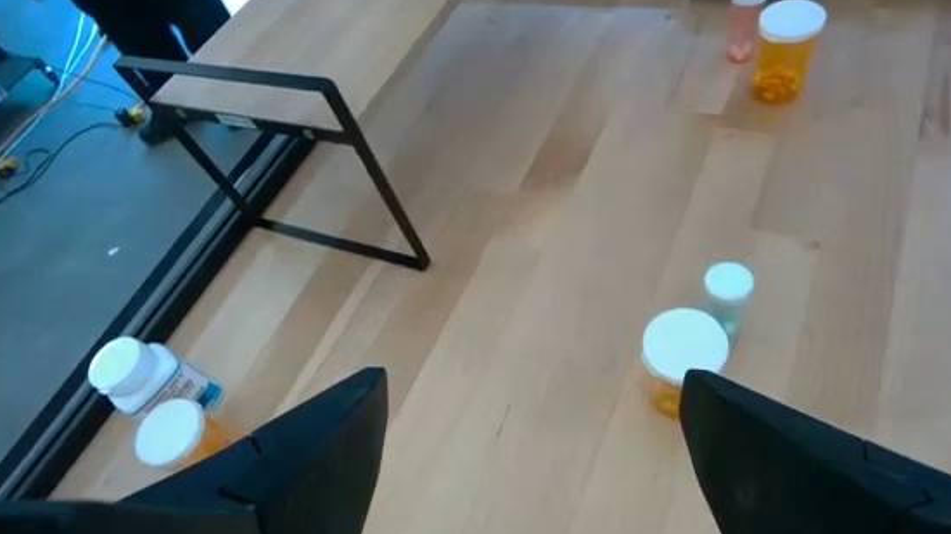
**Up or down: where is the smaller white-capped bottle at 728,277 in the image relative to the white bottle at 137,372?**
up

**Left or right: which way does the smaller white-capped bottle at 728,277 travel to reach the white bottle at 137,372 in this shot?**
left

**Picture the gripper moving 10 cm forward the way it points: would its fingertips end up short of the smaller white-capped bottle at 728,277? Answer yes or no.**
yes

